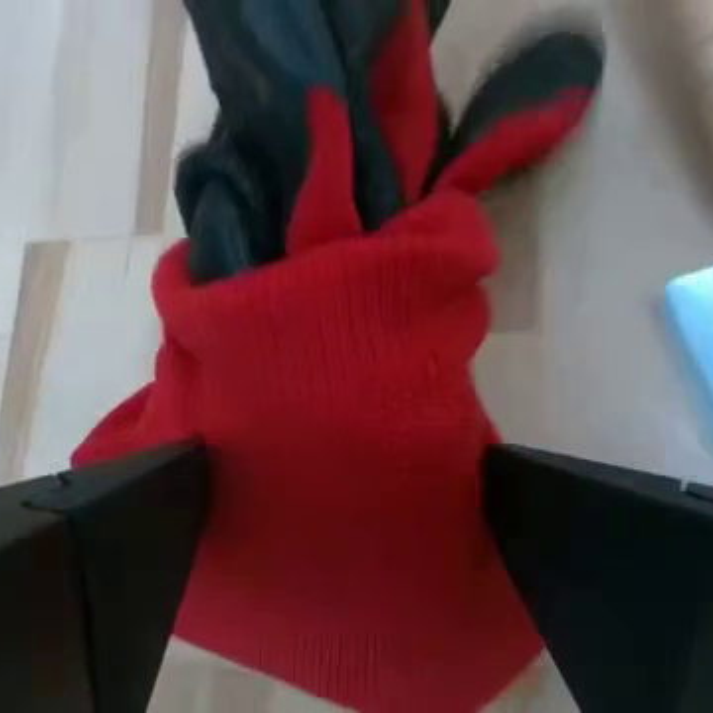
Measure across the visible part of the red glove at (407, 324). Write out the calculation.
Real size: about 10.6 cm
Edge pixels: (254, 668), (501, 115)
Size in pixels = sqrt((501 - 254)^2 + (668 - 115)^2) = 606 px
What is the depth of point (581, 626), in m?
0.079
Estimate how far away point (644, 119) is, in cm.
12.7
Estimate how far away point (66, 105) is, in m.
0.182
